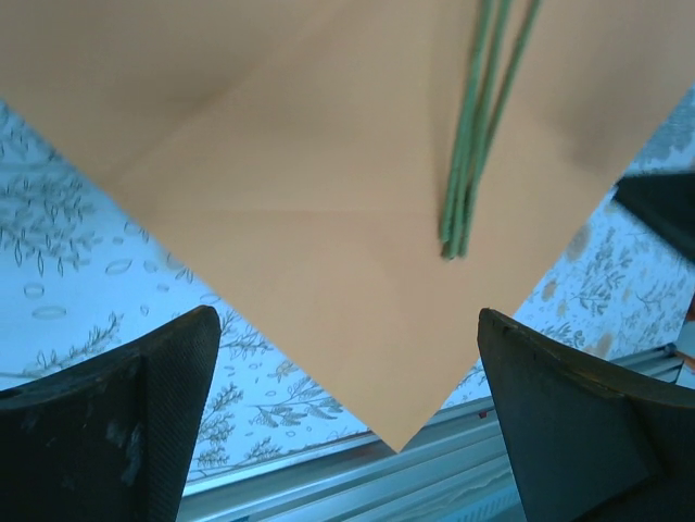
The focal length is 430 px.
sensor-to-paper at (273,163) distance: 21.0 cm
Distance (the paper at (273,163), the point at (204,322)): 10.2 cm
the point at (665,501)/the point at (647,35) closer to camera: the point at (665,501)
